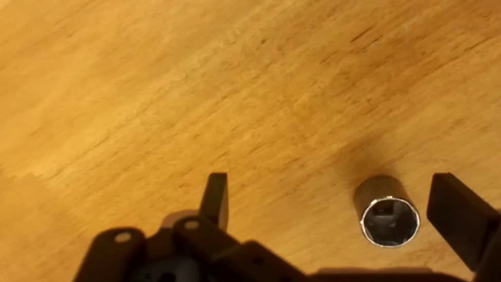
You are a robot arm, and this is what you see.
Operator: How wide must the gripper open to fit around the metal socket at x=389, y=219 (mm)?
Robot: around 26 millimeters
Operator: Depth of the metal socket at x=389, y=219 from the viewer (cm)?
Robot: around 18.2 centimeters
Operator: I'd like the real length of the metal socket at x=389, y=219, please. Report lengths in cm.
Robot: around 3.7 centimeters
